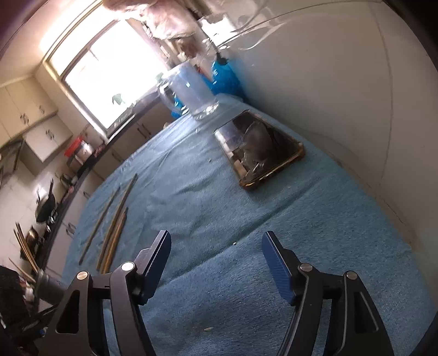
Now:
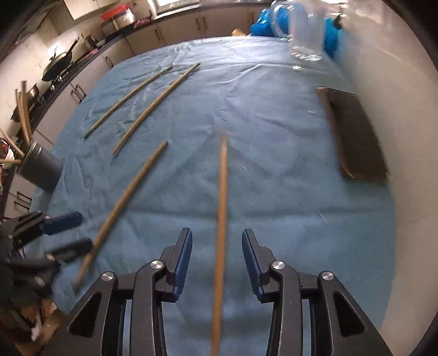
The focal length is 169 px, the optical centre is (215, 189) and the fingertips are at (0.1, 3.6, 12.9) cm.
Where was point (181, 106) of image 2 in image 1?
[127, 216]
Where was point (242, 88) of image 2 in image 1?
[160, 179]
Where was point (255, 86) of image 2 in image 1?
[168, 170]
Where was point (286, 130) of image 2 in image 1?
[192, 191]
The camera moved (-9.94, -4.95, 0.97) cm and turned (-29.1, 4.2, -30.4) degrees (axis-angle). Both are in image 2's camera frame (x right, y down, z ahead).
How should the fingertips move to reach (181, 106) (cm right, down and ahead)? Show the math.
Match in image 1: (127, 216)
Lens distortion: too large to triangulate
Estimated depth: about 22.3 cm
Right of the camera: about -5.1 cm
Down from the camera: about -12.2 cm
From the fingertips = (right, down, depth) - fingertips = (-5.1, -12.2, 22.3) - (0.1, 3.6, 12.9) = (-5.2, -15.8, 9.4) cm
Between the fingers? no
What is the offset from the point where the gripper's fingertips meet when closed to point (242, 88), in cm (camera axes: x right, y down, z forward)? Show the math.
Match in image 1: (160, 179)
Lens distortion: too large to triangulate
Estimated depth: about 21.9 cm
Right of the camera: about 4.0 cm
Down from the camera: about -15.2 cm
From the fingertips = (right, down, depth) - fingertips = (4.0, -15.2, 21.9) - (0.1, 3.6, 12.9) = (3.9, -18.8, 9.0) cm
Between the fingers? no
